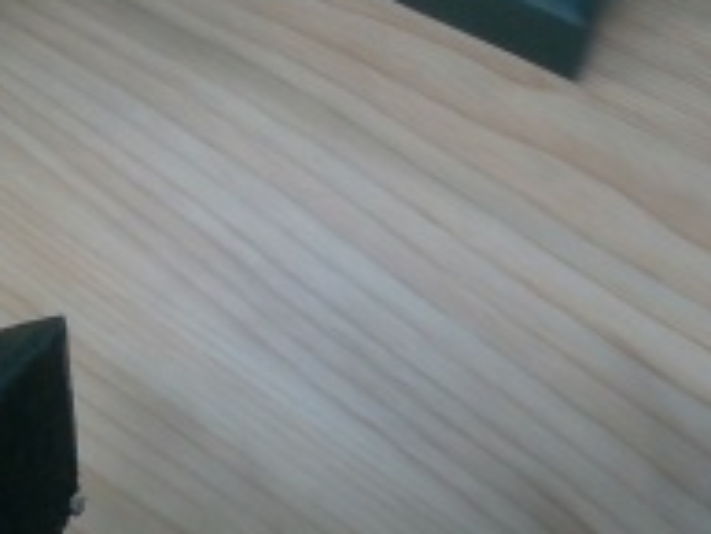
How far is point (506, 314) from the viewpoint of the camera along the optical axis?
0.457 feet

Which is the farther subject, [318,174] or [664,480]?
[318,174]

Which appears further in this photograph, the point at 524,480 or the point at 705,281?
the point at 705,281

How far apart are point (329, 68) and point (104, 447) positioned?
0.094 meters

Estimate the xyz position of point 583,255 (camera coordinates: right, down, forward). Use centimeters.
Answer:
(4.1, -0.2, 14.7)

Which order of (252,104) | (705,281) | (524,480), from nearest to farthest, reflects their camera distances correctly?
(524,480) → (705,281) → (252,104)

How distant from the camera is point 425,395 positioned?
0.130 meters

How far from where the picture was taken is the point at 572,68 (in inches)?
6.75

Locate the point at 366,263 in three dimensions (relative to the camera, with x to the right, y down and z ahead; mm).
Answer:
(2, 0, 145)

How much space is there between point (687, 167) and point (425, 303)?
61 millimetres

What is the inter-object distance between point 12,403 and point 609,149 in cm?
12.6

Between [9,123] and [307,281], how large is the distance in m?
0.074

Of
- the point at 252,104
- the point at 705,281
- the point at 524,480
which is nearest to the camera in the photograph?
the point at 524,480

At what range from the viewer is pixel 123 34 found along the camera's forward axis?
0.180 metres

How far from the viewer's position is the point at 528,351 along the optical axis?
5.32 inches

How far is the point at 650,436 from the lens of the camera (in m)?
0.127

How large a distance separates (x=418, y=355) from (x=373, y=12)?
0.089 metres

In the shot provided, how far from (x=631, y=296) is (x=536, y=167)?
0.107 ft

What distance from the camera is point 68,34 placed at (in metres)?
0.180

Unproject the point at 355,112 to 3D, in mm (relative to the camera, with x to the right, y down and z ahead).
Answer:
(0, -31, 167)

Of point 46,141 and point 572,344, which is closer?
point 572,344

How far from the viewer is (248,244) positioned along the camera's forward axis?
147mm

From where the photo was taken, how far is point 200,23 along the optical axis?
18.3cm
